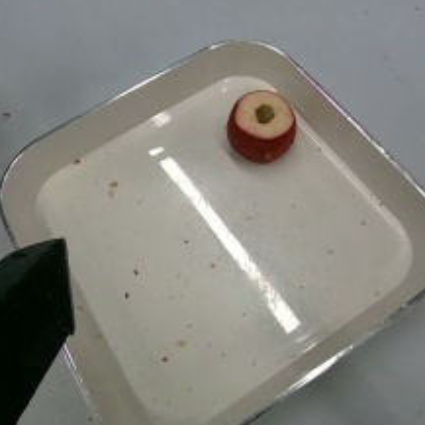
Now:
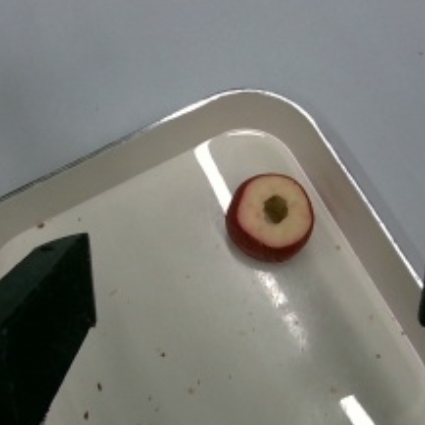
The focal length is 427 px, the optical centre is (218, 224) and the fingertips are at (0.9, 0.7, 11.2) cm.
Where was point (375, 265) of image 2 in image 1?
[351, 157]
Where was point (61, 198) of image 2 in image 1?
[94, 136]
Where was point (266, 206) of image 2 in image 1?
[257, 113]
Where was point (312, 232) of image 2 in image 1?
[296, 131]
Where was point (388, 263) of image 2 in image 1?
[364, 152]
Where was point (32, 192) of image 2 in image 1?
[69, 130]
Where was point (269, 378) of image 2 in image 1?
[276, 249]
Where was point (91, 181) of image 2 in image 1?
[117, 120]
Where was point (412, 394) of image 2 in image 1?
[394, 250]
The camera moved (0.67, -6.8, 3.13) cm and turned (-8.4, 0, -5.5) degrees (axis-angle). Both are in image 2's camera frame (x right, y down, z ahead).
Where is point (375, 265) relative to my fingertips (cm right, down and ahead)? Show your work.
In image 1: (351, 157)
Lens distortion: small
Corrected for the turn = (351, 157) rotated by (8.4, 0, 5.5) degrees = (364, 105)
Disparity in y = 105 − 265 = -160 px
Pixels from centre = 105 − 224 = -119 px
Depth = (focal length × move down − pixels from centre × move ahead) ÷ disparity = (427 × (-6.8) − (-119) × 3.13) ÷ (-160) = (-2903.6 − (-372.47)) ÷ (-160) = -2531.13 ÷ (-160) = 15.8 cm
Right of the camera = (x − centre x) × depth ÷ focal length = (375 − 218) × 15.8 ÷ 427 = 5.8 cm
Down from the camera = (y − centre y) × depth ÷ focal length = (265 − 224) × 15.8 ÷ 427 = 1.5 cm
From the fingertips = (right, down, depth) − fingertips = (5.8, 1.5, 15.8) − (0.9, 0.7, 11.2) = (4.9, 0.8, 4.6) cm
Between the fingers? no
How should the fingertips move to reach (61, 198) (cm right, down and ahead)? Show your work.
In image 1: (94, 136)
Lens distortion: small
Corrected for the turn = (94, 136) rotated by (8.4, 0, 5.5) degrees = (101, 56)
Disparity in y = 56 − 198 = -142 px
Pixels from centre = 56 − 224 = -168 px
Depth = (focal length × move down − pixels from centre × move ahead) ÷ disparity = (427 × (-6.8) − (-168) × 3.13) ÷ (-142) = (-2903.6 − (-525.84)) ÷ (-142) = -2377.76 ÷ (-142) = 16.7 cm
Right of the camera = (x − centre x) × depth ÷ focal length = (61 − 218) × 16.7 ÷ 427 = -6.1 cm
Down from the camera = (y − centre y) × depth ÷ focal length = (198 − 224) × 16.7 ÷ 427 = -1.0 cm
From the fingertips = (right, down, depth) − fingertips = (-6.1, -1.0, 16.7) − (0.9, 0.7, 11.2) = (-7.0, -1.7, 5.5) cm
Between the fingers? no
